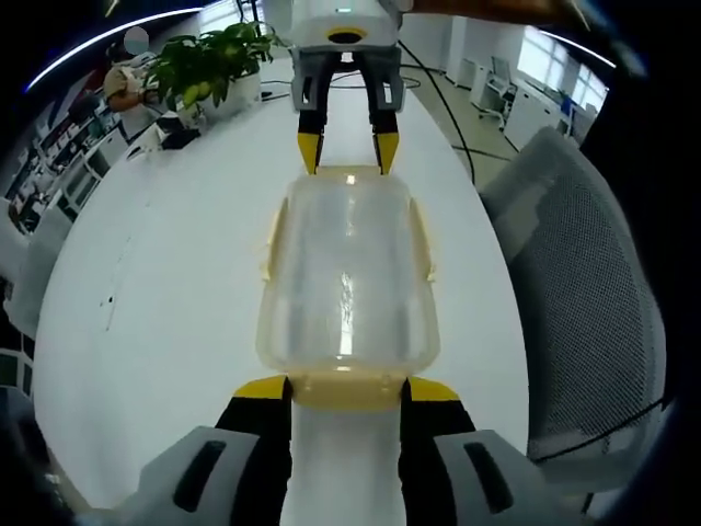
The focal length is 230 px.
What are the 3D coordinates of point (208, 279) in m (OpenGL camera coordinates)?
(-0.164, -0.011, -0.240)

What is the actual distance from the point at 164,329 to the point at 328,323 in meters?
0.213

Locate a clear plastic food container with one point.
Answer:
[349, 275]

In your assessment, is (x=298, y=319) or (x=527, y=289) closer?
(x=298, y=319)

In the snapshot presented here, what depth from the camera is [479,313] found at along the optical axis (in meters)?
0.217

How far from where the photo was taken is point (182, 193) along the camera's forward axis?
325 millimetres

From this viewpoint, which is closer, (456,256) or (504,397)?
(504,397)

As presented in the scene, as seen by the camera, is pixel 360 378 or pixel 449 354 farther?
pixel 449 354

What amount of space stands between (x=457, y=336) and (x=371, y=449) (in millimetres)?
135

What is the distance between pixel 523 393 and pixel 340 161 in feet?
1.322

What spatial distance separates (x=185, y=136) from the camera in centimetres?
44.2

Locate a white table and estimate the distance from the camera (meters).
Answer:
[164,285], 0.236 meters

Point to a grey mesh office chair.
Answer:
[590, 297]

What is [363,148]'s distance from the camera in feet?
1.178

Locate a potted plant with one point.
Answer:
[208,60]

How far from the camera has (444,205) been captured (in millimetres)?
292

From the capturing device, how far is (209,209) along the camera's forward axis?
0.973ft

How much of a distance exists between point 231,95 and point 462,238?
2.120 ft

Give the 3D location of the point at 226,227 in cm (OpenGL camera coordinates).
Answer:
(-16.2, 5.9, -27.8)

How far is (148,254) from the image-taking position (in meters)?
0.261

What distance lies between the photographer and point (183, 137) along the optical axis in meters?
0.441
